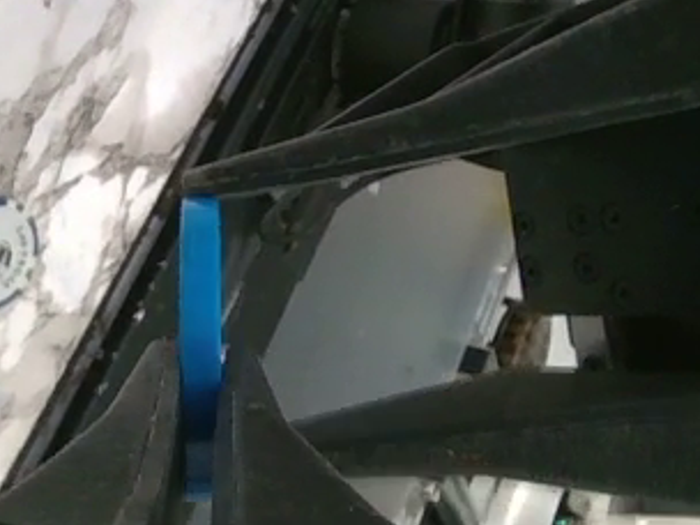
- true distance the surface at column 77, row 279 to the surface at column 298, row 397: 24.4 cm
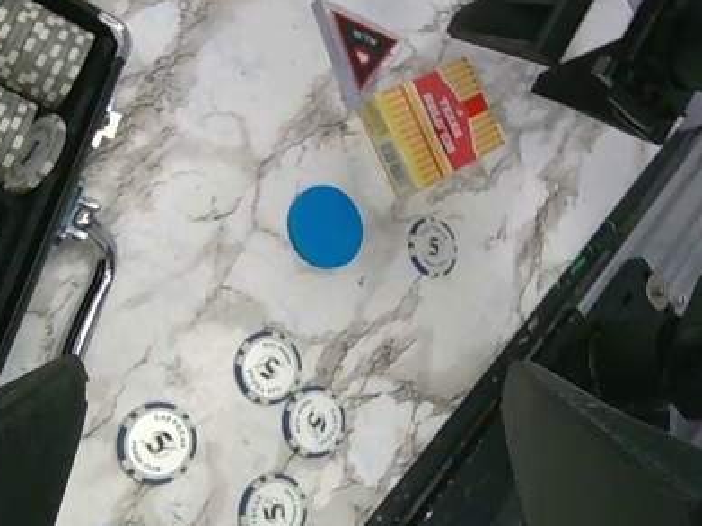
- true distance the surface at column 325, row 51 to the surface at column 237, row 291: 16.8 cm
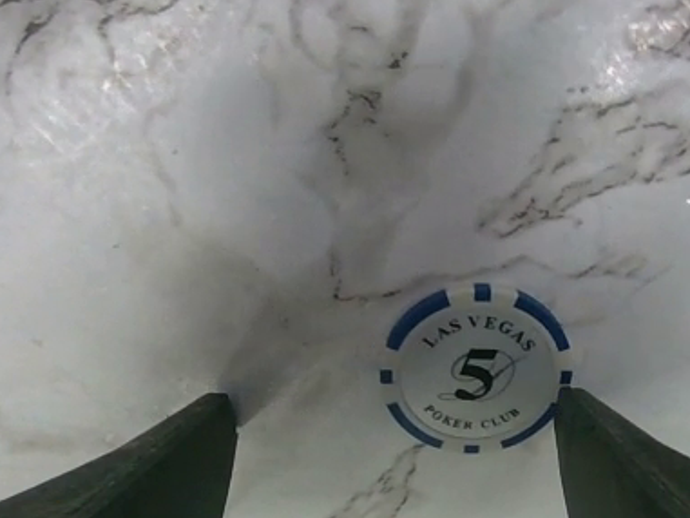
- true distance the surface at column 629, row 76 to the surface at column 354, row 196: 5.3 cm
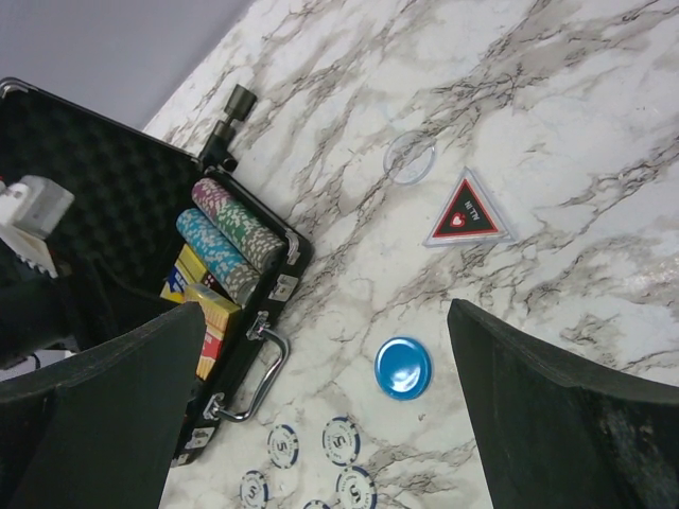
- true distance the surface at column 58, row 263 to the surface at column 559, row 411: 35.6 cm
